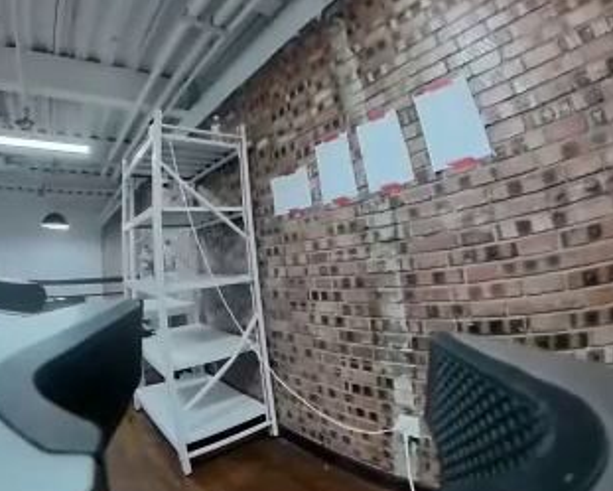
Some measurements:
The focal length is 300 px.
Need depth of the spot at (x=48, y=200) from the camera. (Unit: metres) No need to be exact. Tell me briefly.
The camera sees the spot at (x=48, y=200) at a depth of 4.2 m.
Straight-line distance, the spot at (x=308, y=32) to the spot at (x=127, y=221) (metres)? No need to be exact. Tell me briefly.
Straight-line distance, the spot at (x=308, y=32) to the spot at (x=127, y=221): 1.9 m.
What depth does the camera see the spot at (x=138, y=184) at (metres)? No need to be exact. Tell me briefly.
In camera coordinates, the spot at (x=138, y=184) has a depth of 4.2 m.
